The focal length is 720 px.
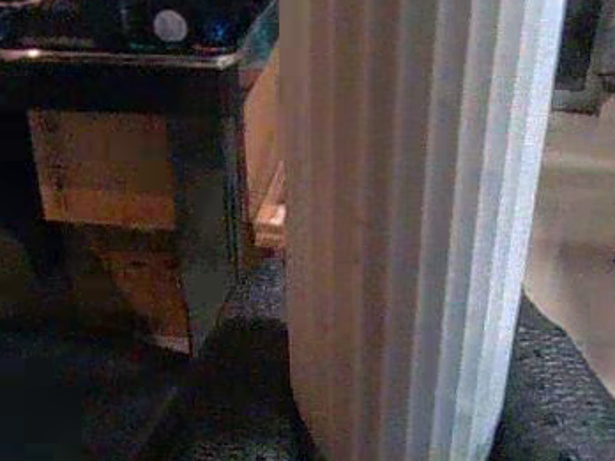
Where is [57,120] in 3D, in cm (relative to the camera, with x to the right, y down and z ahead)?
(-31.6, -13.8, 90.6)

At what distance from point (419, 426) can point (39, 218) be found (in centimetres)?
100.8

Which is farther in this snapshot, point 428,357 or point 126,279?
point 126,279

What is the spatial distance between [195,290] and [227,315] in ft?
2.739

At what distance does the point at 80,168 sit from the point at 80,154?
21 millimetres

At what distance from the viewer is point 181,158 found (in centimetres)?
81.1

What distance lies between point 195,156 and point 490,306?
0.763 m

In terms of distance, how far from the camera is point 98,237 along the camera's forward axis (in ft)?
3.424

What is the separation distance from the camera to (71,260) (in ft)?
3.498

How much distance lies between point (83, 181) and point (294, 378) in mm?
932

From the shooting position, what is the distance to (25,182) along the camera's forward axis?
97.1 centimetres

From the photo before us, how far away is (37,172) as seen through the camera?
953mm

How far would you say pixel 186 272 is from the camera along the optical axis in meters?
0.892

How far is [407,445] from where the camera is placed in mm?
62

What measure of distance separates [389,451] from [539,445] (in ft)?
0.048

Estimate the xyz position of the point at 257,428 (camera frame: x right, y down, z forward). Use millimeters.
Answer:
(-5, 18, 64)

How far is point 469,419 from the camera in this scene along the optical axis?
63 millimetres

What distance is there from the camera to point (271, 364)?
70mm

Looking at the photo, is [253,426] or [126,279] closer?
[253,426]

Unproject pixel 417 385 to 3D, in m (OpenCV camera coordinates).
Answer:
(0.009, 0.013, 0.060)
